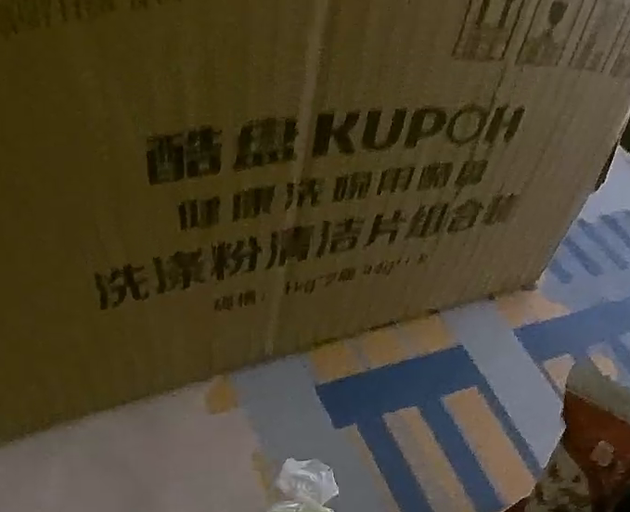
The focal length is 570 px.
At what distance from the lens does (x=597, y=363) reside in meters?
0.21

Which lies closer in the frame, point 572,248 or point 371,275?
point 371,275

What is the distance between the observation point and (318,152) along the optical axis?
134 mm

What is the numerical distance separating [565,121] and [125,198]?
0.13 meters

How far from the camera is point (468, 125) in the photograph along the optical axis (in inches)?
5.83

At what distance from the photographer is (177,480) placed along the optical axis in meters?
0.15

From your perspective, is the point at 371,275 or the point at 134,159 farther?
the point at 371,275

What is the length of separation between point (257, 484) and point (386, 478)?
4.0cm

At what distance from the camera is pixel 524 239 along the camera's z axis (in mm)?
205

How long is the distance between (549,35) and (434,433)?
0.13 meters

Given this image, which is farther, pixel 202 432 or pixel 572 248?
pixel 572 248

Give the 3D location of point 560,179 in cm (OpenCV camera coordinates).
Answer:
(8.5, -3.0, 18.6)

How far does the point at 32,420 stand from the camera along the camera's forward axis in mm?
151

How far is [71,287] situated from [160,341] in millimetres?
36

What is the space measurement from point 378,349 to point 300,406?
0.04 m

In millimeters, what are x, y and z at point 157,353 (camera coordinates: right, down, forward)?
(-45, 27, 158)

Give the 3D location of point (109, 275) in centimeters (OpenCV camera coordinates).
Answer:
(-4.9, 0.3, 13.0)

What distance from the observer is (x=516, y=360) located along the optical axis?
0.21 meters

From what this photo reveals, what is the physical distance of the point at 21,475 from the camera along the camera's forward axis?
148mm

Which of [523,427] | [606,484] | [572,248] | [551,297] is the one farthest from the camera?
[572,248]

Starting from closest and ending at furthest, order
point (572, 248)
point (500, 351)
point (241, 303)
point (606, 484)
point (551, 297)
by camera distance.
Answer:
point (606, 484)
point (241, 303)
point (500, 351)
point (551, 297)
point (572, 248)

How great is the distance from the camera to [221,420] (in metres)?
0.17
